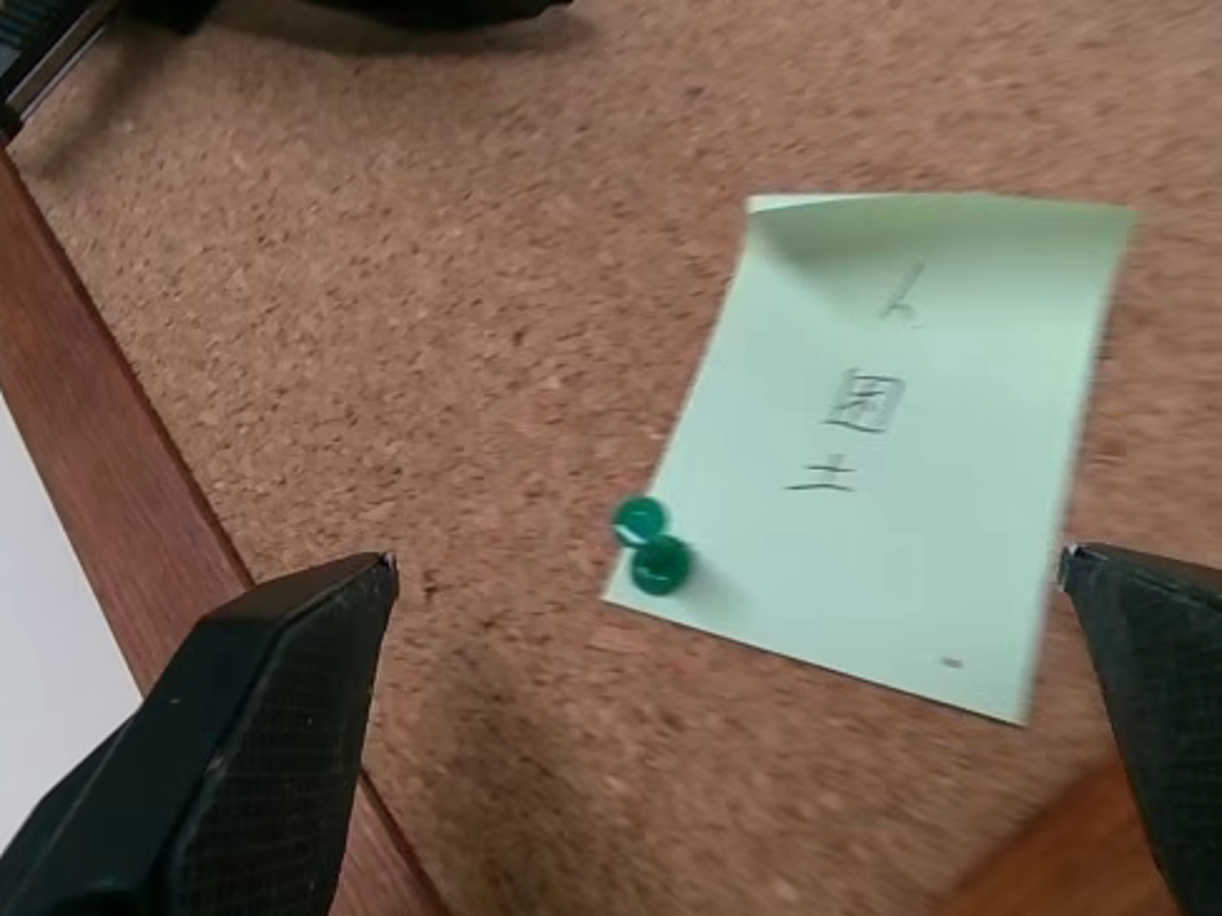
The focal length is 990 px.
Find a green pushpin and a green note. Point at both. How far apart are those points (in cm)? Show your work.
Green pushpin: pixel (658, 565), depth ≈ 12.2 cm
Green note: pixel (864, 468), depth ≈ 13.0 cm
Gap in the image plane ≈ 3.0 cm
Depth gap = 13.0 - 12.2 = 0.8 cm
Distance = sqrt(gap in the image plane^2 + depth gap^2) = sqrt(3.0^2 + 0.8^2) = 3.1 cm
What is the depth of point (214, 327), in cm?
15.7
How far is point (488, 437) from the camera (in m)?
0.140
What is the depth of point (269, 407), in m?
0.148
